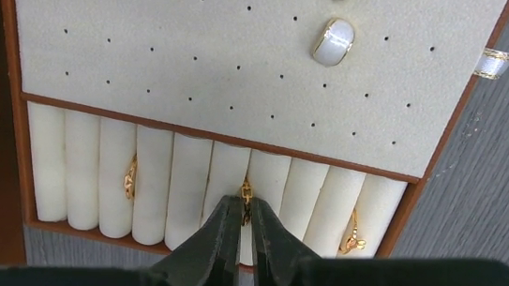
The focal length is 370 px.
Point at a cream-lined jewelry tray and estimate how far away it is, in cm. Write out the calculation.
Location: (180, 35)
Endpoints: (13, 94), (468, 94)
Apparent span = 468 − 13 = 455 px
True span ≈ 15.6 cm
Distance = focal length × true span / apparent span = 370 × 15.6 / 455 = 12.7 cm
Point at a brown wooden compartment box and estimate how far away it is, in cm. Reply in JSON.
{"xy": [124, 241], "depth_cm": 16.1}
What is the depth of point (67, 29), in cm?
11.9
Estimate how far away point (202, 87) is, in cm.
12.5
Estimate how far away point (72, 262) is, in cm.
19.9
